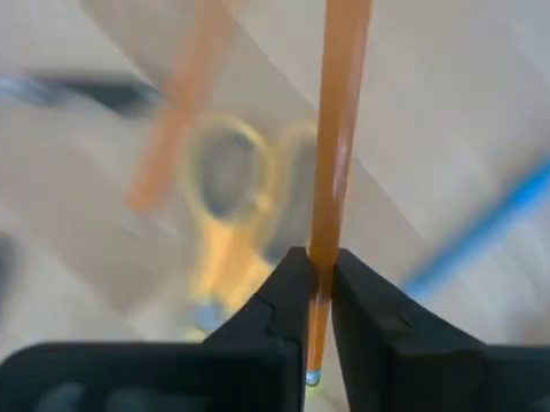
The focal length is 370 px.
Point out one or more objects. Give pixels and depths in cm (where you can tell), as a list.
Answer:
- orange pencil [335,149]
- blue pen [504,212]: 17.9 cm

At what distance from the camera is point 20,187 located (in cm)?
16.0

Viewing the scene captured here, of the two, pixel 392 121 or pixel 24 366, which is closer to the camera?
pixel 24 366

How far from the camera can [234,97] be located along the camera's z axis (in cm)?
15.5

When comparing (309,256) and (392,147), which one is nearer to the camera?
(309,256)

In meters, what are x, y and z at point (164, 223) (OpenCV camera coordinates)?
(-0.047, 0.008, 0.159)

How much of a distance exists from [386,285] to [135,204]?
0.117m

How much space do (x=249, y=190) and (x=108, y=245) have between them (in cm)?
6.4

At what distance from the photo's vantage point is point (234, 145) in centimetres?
15.7

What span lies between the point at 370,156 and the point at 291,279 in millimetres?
108

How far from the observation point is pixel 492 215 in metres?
0.180

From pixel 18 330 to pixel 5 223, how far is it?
4.7 centimetres

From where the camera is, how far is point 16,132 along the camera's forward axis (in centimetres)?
15.8

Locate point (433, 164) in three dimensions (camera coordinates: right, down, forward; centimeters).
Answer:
(7.5, -2.0, 17.4)

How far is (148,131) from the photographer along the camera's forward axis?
0.157 meters

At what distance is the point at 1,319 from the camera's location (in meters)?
0.164

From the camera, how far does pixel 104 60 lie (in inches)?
6.09

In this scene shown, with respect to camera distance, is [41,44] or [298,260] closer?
[298,260]
